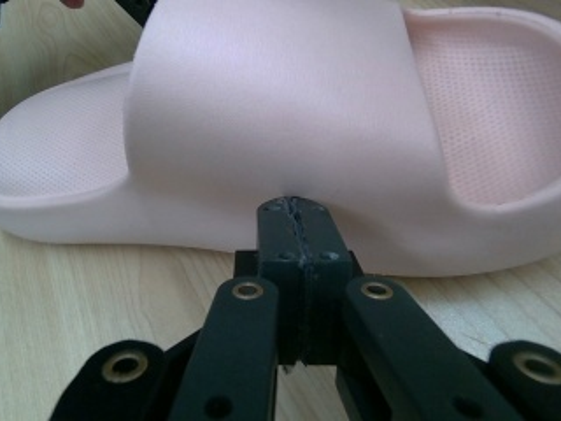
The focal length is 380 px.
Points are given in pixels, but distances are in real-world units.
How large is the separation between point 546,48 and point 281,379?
12.8 cm

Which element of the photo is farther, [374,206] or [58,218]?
[58,218]

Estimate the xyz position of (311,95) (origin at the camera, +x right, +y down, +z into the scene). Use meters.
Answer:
(0.008, -0.031, 0.102)

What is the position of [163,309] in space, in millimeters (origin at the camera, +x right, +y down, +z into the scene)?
(-45, 38, 146)

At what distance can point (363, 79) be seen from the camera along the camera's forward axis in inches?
4.17

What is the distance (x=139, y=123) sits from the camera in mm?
107

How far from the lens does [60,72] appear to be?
0.248 metres

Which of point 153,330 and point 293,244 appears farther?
point 153,330

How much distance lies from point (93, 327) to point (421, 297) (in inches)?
4.86

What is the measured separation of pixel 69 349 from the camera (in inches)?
5.75

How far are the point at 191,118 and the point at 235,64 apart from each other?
0.019 m

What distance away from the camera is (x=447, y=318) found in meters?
0.122

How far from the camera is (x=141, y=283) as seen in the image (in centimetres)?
15.4

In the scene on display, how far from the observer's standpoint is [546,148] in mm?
115

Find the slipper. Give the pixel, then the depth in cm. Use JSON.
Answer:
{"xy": [274, 106], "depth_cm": 10.2}

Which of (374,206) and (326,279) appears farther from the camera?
(374,206)

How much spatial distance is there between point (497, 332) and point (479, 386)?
0.254 ft

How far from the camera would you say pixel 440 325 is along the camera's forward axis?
0.398ft
